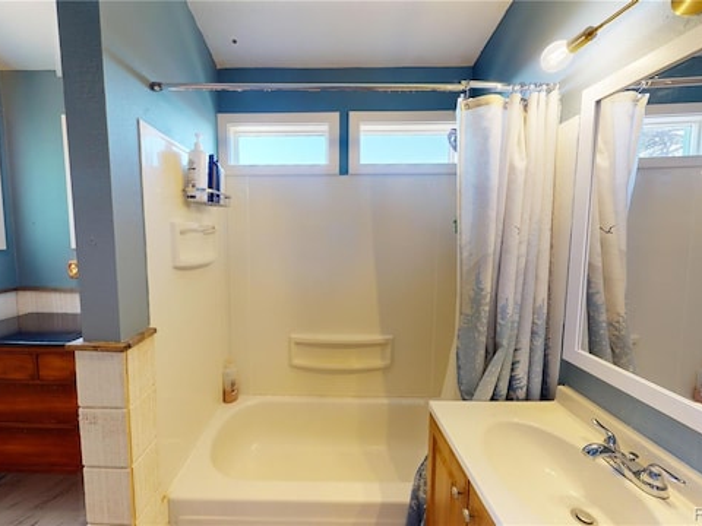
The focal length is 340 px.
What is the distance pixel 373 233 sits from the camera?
215cm

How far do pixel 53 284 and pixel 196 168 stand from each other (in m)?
1.33

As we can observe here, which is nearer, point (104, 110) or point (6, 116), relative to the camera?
point (104, 110)

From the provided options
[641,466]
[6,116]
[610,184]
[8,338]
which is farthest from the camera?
[6,116]

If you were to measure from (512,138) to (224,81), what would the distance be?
1.72m

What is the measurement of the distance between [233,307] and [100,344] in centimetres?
116

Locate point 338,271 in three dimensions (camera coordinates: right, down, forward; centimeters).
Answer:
(-9, 5, 217)

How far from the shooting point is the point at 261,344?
217 centimetres

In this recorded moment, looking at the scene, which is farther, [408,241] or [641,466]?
[408,241]

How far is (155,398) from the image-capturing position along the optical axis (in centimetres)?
120

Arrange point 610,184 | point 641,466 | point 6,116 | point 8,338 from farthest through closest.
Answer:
point 6,116 > point 8,338 > point 610,184 > point 641,466

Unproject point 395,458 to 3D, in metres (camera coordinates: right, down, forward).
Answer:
(0.25, 1.17, 2.08)

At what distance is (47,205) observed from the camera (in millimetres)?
1891

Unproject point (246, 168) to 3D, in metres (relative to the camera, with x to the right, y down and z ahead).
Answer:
(-0.66, -0.58, 2.05)

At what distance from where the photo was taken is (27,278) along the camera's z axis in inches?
75.0

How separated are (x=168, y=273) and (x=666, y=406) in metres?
1.59

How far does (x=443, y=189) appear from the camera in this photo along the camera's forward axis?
2142 millimetres

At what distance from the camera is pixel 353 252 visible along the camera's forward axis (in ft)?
7.08

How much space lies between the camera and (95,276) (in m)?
0.97

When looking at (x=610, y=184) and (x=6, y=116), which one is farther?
(x=6, y=116)

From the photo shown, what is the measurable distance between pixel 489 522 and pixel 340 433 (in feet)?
4.79

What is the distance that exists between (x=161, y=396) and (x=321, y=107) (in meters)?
1.79

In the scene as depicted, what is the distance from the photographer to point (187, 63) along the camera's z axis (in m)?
1.57
